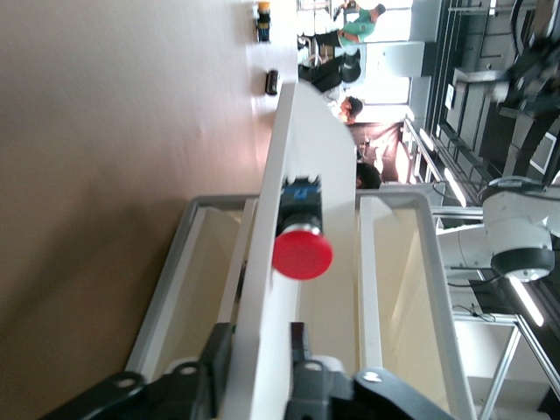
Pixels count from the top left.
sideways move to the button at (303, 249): right by 2 centimeters
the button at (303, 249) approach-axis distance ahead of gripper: 3 centimeters
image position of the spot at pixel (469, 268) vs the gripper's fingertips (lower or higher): higher
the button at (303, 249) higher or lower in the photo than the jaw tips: higher
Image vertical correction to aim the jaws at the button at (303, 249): up
